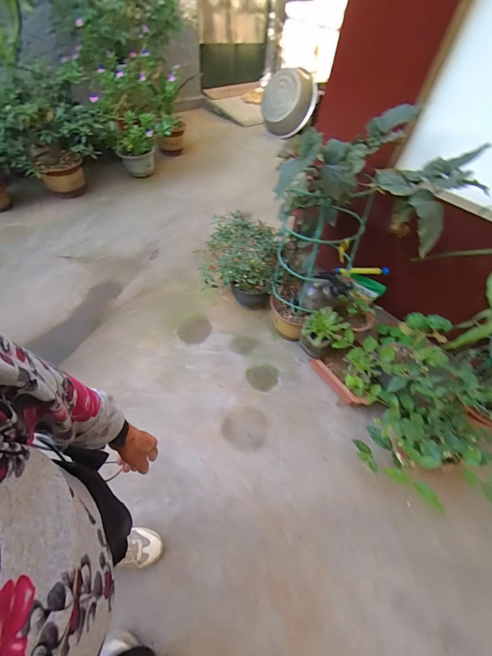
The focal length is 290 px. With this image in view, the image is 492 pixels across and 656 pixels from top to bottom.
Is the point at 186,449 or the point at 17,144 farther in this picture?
the point at 17,144

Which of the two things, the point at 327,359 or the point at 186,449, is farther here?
the point at 327,359

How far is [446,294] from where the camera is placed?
1384 millimetres

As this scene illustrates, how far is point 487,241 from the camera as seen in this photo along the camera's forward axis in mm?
993

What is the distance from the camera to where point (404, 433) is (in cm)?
91.0

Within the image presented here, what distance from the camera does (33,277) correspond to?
1641 mm

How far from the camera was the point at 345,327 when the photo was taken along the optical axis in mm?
1144

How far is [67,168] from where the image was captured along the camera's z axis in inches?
74.52

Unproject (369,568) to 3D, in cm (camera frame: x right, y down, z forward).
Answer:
(38.4, 75.1, 89.8)

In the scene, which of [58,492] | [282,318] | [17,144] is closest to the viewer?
[58,492]

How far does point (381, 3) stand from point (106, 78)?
163.7cm

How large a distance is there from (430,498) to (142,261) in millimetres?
1764

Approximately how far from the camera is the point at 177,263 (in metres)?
1.79

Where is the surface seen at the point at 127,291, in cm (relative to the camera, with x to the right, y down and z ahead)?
(-65.9, -20.3, 160.2)

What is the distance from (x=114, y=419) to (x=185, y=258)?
152.6 centimetres

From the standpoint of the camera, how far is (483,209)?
943 mm

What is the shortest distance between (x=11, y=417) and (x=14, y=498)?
52 millimetres

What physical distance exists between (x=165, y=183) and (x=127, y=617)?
252.7 cm

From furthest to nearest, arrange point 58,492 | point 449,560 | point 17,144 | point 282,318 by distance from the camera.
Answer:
point 17,144 → point 282,318 → point 449,560 → point 58,492

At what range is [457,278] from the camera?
1304 millimetres

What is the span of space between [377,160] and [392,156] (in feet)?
0.47

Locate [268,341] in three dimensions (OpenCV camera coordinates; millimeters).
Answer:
(115, 72, 1487)

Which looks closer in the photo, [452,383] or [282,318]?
[452,383]
